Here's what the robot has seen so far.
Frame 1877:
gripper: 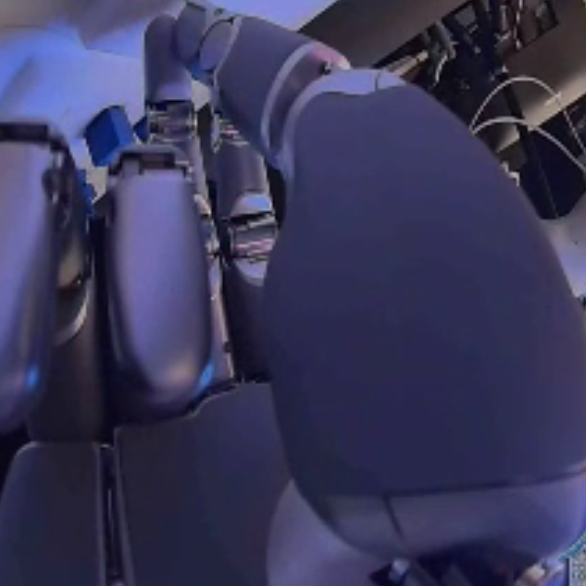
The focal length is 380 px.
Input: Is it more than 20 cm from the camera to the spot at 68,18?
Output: Nope
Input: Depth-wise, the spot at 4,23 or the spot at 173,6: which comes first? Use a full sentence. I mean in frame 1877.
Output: Comparing the spot at 4,23 with the spot at 173,6, the nearer to the camera is the spot at 4,23.
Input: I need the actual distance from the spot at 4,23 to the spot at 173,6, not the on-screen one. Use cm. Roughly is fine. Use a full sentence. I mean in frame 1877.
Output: As the crow flies, the spot at 4,23 to the spot at 173,6 is 6 cm.
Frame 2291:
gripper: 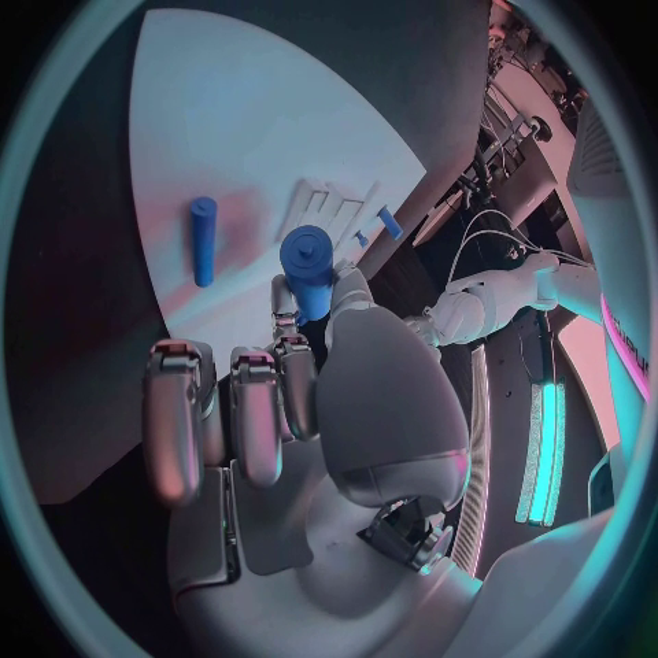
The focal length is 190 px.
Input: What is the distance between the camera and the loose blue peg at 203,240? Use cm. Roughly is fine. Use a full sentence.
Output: The z-distance from the camera to the loose blue peg at 203,240 is 8 cm.
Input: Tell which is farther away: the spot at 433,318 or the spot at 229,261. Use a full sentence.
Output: Of the spot at 433,318 and the spot at 229,261, the one with the larger depth is the spot at 433,318.
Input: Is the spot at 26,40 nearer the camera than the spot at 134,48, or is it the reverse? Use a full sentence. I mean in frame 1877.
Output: Looking at the spot at 26,40 and the spot at 134,48, the camera sits closer to the spot at 26,40.
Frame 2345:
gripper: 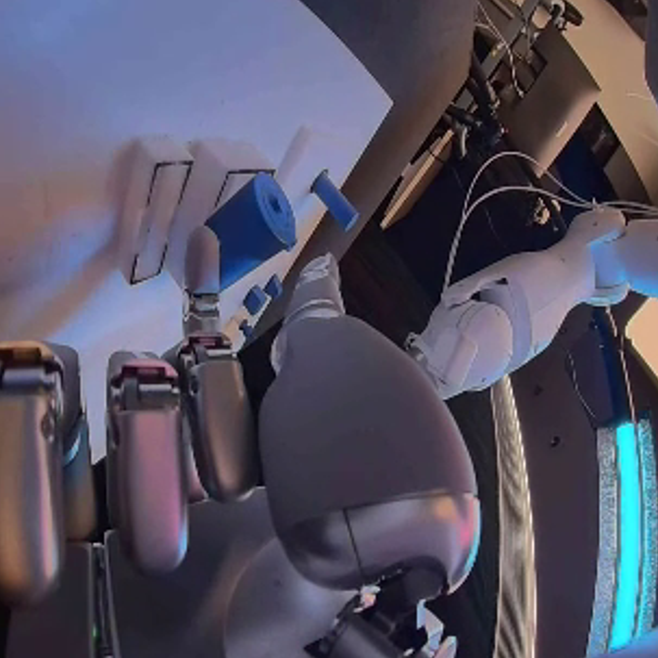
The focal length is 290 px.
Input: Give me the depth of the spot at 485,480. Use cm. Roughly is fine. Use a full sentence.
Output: From where the picture was taken, the spot at 485,480 is about 199 cm away.
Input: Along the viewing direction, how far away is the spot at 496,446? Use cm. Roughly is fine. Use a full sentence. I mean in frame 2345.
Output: Relative to the camera, the spot at 496,446 sits at a depth of 249 cm.
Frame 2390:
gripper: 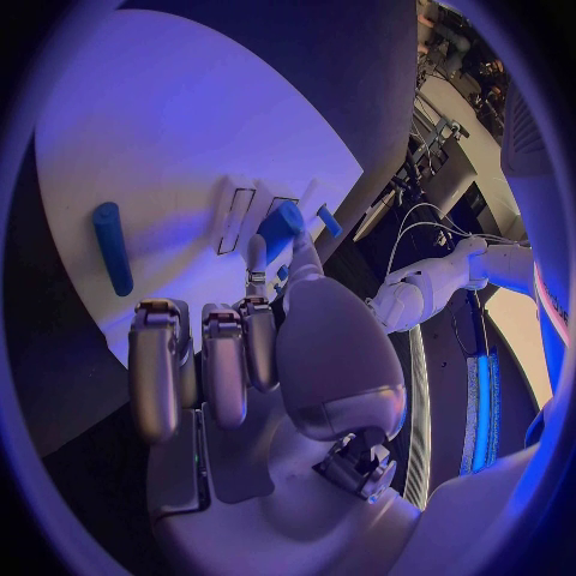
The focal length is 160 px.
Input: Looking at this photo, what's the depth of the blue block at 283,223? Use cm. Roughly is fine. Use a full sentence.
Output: Relative to the camera, the blue block at 283,223 sits at a depth of 12 cm.
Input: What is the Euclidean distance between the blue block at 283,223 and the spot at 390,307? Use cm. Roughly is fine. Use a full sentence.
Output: Between the blue block at 283,223 and the spot at 390,307, the distance is 28 cm.
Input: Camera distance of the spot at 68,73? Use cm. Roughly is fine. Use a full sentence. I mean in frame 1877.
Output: The distance from the camera to the spot at 68,73 is 12 cm.
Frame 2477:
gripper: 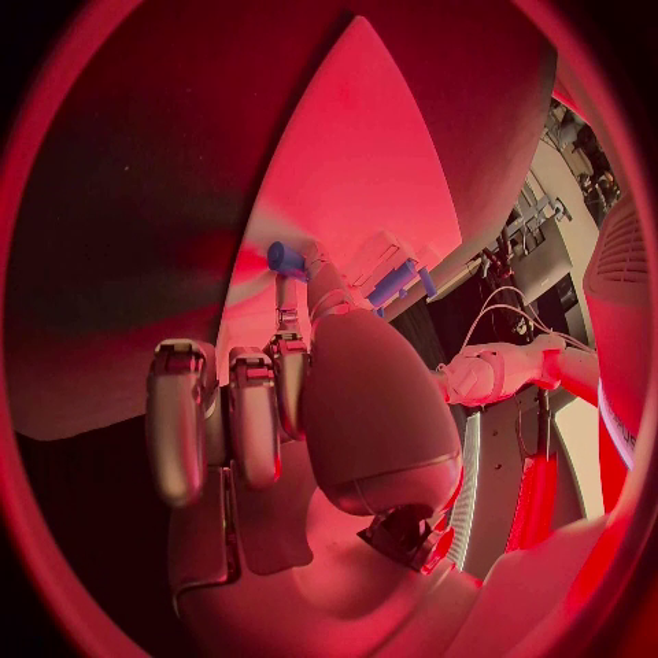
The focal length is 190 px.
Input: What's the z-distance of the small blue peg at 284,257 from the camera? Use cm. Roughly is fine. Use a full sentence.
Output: The range from the camera to the small blue peg at 284,257 is 10 cm.
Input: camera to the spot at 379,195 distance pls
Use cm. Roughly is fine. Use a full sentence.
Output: From the lens, the spot at 379,195 is about 11 cm away.
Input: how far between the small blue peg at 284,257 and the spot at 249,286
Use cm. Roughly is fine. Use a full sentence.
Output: The distance separating the small blue peg at 284,257 and the spot at 249,286 is roughly 4 cm.
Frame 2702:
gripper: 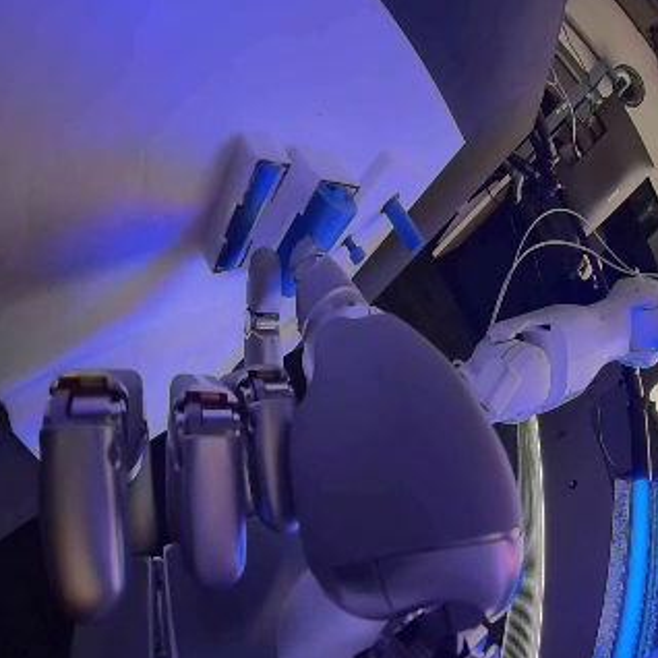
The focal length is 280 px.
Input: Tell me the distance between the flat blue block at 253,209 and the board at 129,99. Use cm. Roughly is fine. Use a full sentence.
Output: The board at 129,99 lies at a distance from the flat blue block at 253,209 of about 6 cm.
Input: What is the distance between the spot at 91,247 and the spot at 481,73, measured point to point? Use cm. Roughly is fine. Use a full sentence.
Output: Measured point to point, the spot at 91,247 and the spot at 481,73 are 27 cm apart.
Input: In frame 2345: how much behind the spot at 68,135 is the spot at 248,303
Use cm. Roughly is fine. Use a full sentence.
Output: Taking the spot at 68,135 as the reference, the spot at 248,303 is farther away by 24 cm.
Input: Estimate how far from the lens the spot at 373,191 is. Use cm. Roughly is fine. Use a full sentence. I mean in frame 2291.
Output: The photo places the spot at 373,191 at a depth of 20 cm.
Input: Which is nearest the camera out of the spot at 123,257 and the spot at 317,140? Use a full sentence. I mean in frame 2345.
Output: Between the spot at 123,257 and the spot at 317,140, the one that comes first in depth is the spot at 123,257.
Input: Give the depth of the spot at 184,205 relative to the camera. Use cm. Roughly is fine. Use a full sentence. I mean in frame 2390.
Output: The estimated depth of the spot at 184,205 from the camera is 9 cm.
